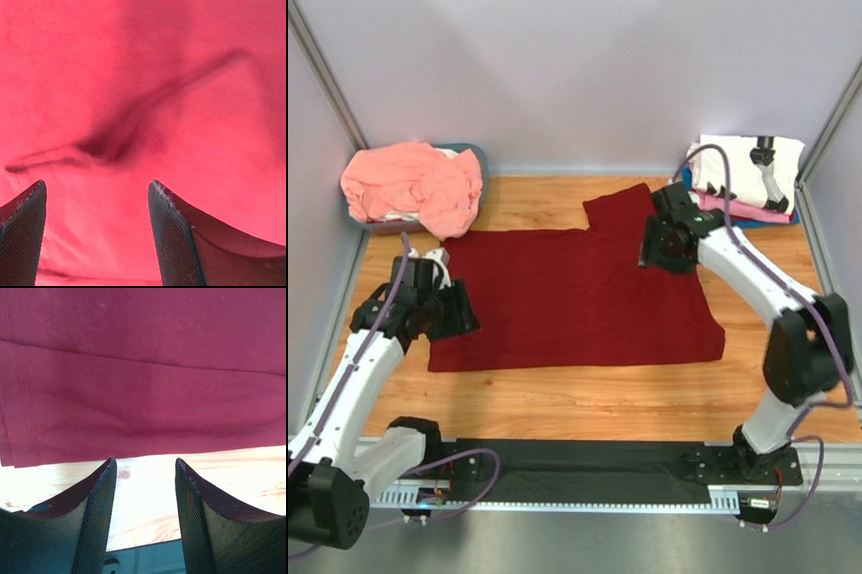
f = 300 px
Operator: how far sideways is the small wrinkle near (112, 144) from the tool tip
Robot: 0.009 metres to the right
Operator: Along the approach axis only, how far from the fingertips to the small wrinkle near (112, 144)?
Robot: 0.050 metres
